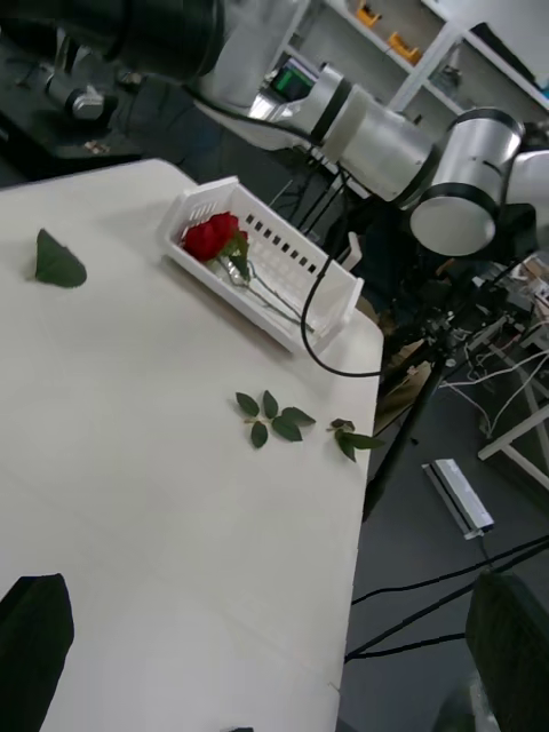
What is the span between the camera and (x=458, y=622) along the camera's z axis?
1752 millimetres

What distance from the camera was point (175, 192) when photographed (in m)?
1.04

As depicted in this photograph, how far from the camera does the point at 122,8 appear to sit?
0.32 m

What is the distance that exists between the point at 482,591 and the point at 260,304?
813 mm

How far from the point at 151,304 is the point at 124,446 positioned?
0.907 ft

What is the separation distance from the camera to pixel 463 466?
2560mm

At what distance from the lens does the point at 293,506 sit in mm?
596

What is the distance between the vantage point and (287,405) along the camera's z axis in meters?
0.74

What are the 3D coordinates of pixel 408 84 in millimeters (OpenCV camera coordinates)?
(1431, -2959, 4648)

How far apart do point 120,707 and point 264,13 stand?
57.9 cm

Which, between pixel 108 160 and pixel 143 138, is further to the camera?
pixel 143 138

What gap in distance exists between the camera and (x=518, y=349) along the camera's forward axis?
13.934ft

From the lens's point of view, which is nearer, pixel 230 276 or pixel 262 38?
pixel 262 38

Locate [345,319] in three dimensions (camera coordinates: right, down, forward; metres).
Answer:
(0.132, -0.083, 0.802)

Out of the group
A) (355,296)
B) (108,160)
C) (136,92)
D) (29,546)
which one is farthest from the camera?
(136,92)

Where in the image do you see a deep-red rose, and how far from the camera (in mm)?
(213, 233), 835 mm

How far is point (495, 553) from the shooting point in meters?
2.16

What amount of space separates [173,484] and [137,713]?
0.21 m
